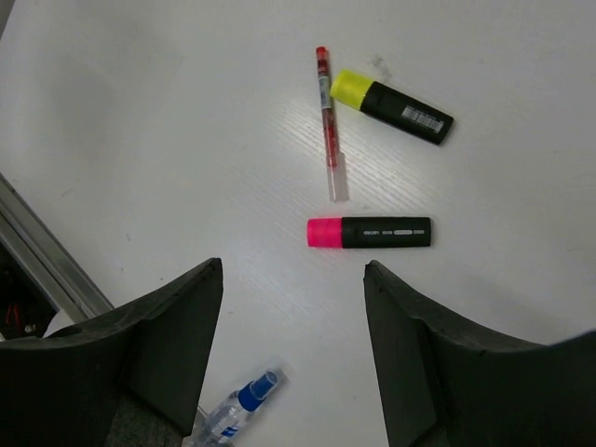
Do we move right or left to line up with the yellow-capped black highlighter at x=358, y=92? Answer: right
What's the approach-axis offset to the yellow-capped black highlighter at x=358, y=92 from the fingertips? Answer: 19.9 centimetres
Determine which is closer to the fingertips between the pink-capped highlighter at x=336, y=232 and the pen at x=336, y=172. Answer: the pink-capped highlighter
